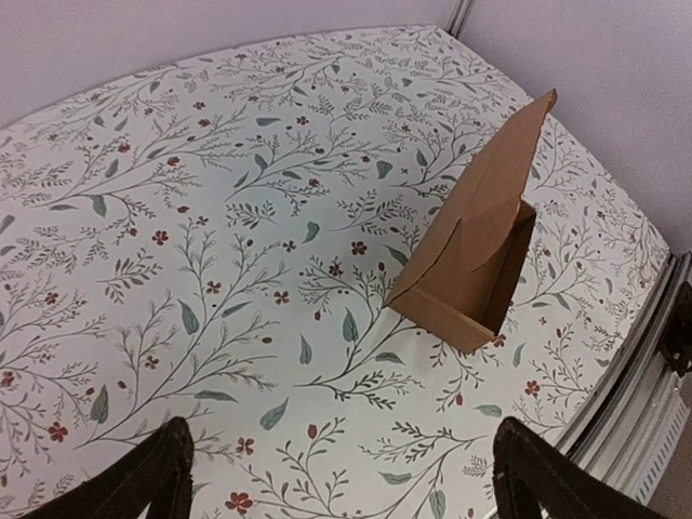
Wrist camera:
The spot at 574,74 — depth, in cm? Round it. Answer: Approx. 58 cm
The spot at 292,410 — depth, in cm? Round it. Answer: Approx. 28 cm
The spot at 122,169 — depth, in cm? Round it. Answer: Approx. 37 cm
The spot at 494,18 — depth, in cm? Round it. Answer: Approx. 68 cm
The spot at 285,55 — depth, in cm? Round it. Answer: Approx. 54 cm
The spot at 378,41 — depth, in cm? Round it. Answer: Approx. 63 cm
